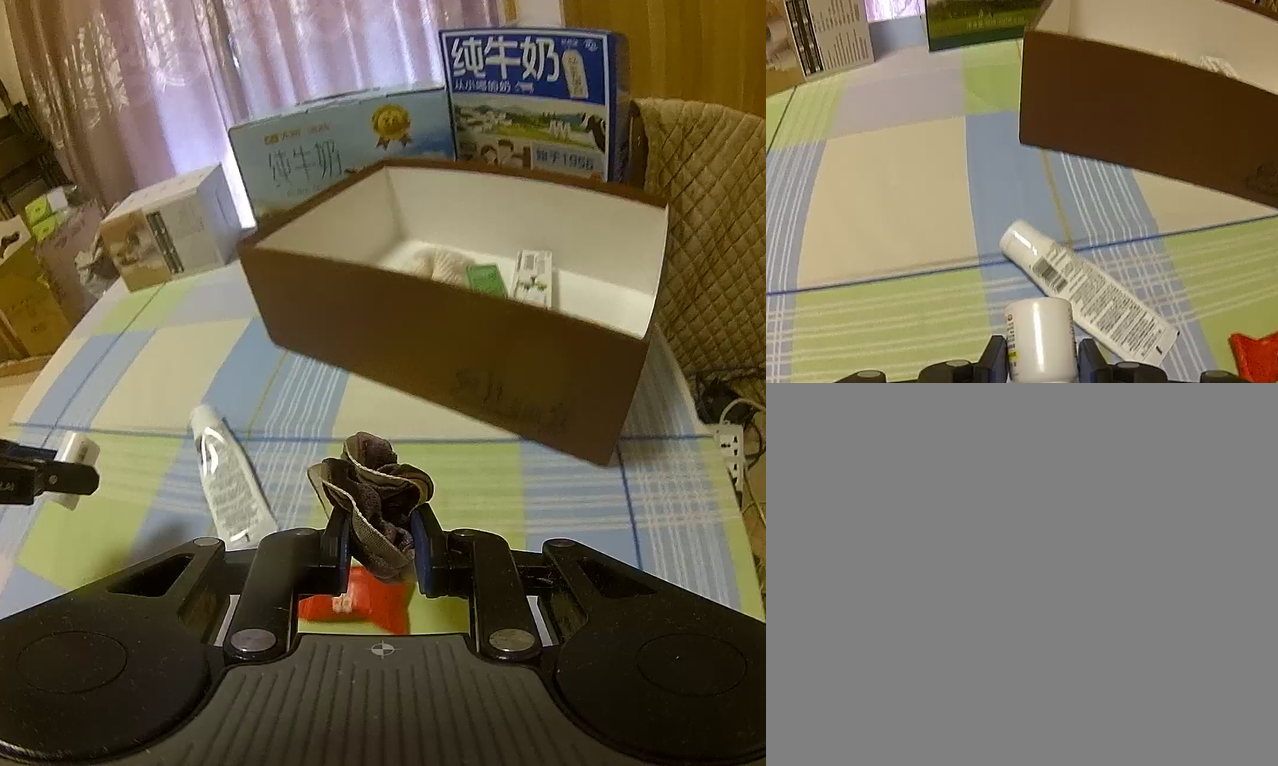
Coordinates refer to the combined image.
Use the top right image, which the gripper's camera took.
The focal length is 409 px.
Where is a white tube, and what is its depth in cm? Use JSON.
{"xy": [1088, 297], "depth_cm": 27.6}
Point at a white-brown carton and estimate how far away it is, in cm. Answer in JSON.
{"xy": [795, 28], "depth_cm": 34.6}
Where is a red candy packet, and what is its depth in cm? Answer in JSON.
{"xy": [1270, 355], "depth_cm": 24.6}
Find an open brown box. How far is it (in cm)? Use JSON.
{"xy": [1197, 131], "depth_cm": 30.8}
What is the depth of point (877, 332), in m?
0.257
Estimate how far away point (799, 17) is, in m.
0.337
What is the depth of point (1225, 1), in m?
0.400
